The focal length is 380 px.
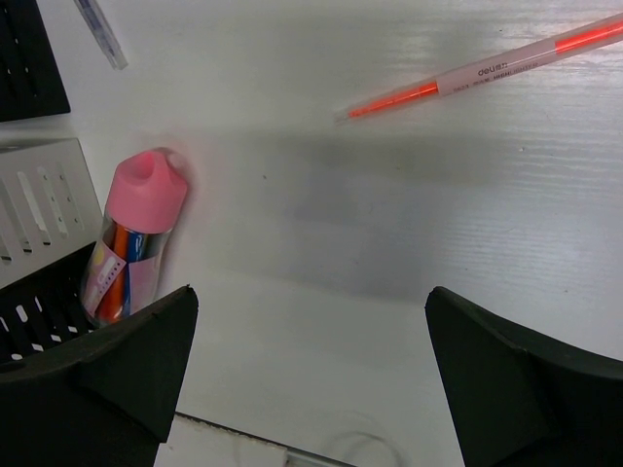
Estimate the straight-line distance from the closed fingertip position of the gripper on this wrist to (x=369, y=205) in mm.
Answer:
86

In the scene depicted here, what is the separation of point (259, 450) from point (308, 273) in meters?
0.191

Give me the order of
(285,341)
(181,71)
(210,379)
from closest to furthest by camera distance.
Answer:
(181,71), (285,341), (210,379)

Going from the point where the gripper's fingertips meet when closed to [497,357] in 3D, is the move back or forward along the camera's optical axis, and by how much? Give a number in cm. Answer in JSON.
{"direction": "back", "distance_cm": 5.7}

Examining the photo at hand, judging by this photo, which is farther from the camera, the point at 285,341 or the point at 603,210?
the point at 285,341

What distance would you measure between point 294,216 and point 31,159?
0.168 metres

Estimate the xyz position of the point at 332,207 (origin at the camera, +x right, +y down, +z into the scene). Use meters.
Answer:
(0.008, -0.018, 0.226)

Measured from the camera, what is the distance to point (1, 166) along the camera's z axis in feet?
0.719

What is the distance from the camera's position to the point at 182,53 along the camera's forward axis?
8.52 inches

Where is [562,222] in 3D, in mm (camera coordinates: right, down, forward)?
(122, -8, 189)

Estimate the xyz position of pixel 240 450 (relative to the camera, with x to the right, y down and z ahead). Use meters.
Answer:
(-0.070, 0.193, 0.344)

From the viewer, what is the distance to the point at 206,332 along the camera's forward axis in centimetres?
30.4

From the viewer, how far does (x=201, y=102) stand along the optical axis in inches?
8.84

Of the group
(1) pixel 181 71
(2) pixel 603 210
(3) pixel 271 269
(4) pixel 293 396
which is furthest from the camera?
(4) pixel 293 396

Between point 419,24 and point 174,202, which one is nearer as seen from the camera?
point 419,24

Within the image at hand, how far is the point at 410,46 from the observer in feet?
0.588

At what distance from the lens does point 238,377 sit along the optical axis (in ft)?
1.028

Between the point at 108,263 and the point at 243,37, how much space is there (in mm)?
161

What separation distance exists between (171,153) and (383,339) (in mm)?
183

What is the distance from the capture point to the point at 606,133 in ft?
0.554

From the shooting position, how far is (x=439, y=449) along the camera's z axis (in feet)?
0.909

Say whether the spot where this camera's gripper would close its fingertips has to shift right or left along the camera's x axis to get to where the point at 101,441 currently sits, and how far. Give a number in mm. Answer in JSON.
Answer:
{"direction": "left", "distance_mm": 44}

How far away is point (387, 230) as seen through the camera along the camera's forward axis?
220 mm

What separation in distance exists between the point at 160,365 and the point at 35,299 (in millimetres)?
192

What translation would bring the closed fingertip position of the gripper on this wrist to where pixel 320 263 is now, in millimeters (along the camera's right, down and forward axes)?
(4, -6, 95)

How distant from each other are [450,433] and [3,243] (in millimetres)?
312

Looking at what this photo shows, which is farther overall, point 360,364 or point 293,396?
point 293,396
